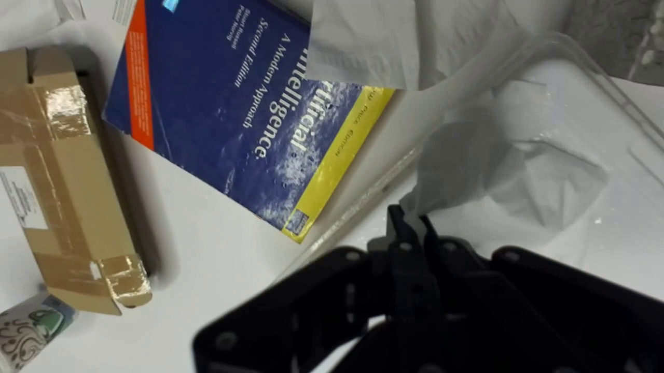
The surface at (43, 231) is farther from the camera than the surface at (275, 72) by 10.7 cm.
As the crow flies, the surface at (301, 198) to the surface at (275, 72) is 11.8 cm.
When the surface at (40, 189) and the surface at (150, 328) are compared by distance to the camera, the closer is the surface at (40, 189).
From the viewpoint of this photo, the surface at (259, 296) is 10.1 cm away.
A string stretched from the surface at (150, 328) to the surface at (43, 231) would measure 18.7 cm.
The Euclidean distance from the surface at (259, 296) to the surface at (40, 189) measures 43.4 cm.
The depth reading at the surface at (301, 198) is 36.4 cm.
